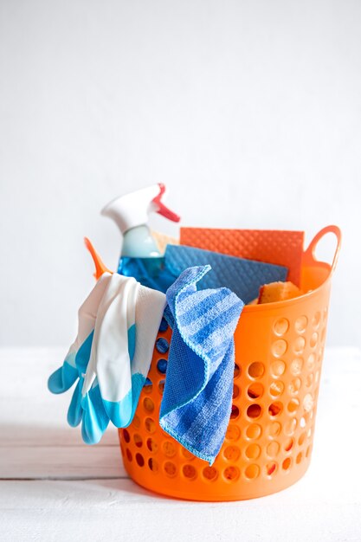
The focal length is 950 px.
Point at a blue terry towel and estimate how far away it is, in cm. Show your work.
Location: (199, 364)
Endpoints: (197, 455), (203, 267)
Size in the image = √((203 - 197)² + (455 - 267)²) = 188 px
Actual size ≈ 20.4 cm
Depth = focal length · actual size / size in the image = 950 · 20.4 / 188 = 103.1 cm
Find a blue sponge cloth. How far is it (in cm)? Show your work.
Location: (224, 270)
Endpoints: (164, 256), (285, 280)
Size in the image = √((285 - 164)² + (280 - 256)²) = 123 px
Actual size ≈ 16.9 cm
Depth = focal length · actual size / size in the image = 950 · 16.9 / 123 = 130.5 cm
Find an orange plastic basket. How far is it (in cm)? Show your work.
Location: (254, 403)
Endpoints: (174, 496), (340, 234)
Size in the image = √((340 - 174)² + (496 - 234)²) = 310 px
Actual size ≈ 36.6 cm
Depth = focal length · actual size / size in the image = 950 · 36.6 / 310 = 112.2 cm
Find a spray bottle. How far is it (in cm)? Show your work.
Location: (140, 235)
Endpoints: (136, 190), (148, 287)
Size in the image = √((148 - 136)² + (287 - 190)²) = 98 px
Actual size ≈ 13.3 cm
Depth = focal length · actual size / size in the image = 950 · 13.3 / 98 = 128.9 cm
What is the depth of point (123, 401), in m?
1.05
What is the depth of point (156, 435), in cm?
112.1
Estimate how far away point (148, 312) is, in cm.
106.3
